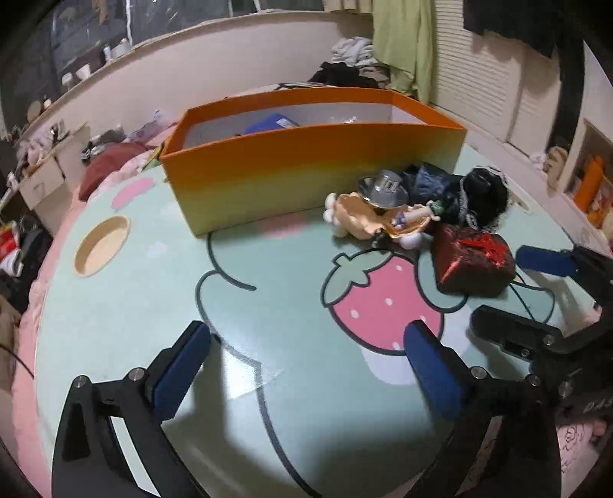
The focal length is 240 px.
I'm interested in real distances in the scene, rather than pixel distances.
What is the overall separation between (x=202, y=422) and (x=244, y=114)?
0.257 metres

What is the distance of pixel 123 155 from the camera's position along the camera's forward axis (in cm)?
63.8

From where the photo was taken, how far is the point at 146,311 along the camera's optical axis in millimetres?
122

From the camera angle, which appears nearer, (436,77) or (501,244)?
(501,244)

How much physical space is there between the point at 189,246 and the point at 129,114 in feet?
4.718

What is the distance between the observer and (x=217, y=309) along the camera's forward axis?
12.4 cm

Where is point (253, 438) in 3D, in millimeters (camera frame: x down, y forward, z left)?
(82, 81, 24)

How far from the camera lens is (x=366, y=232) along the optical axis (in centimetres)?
14.0

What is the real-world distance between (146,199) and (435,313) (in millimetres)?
268

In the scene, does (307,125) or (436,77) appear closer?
(307,125)

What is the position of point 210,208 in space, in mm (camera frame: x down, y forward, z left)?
(-33, 145, 63)

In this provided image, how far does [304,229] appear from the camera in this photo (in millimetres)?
163

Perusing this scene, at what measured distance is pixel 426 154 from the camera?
0.158 m

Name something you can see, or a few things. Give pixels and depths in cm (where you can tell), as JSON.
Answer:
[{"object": "red ornament", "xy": [473, 264], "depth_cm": 10.8}, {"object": "pale green table", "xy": [268, 383], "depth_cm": 9.9}, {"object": "orange box", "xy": [307, 161], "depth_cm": 13.9}, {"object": "blue box", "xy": [273, 123], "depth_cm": 19.0}, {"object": "silver hat", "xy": [383, 186], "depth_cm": 13.7}, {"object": "black lace cloth", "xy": [479, 195]}]

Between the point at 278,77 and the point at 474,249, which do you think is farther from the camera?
the point at 278,77

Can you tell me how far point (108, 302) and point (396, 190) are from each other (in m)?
0.213

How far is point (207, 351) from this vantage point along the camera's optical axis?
0.103 m

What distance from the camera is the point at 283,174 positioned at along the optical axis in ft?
0.467
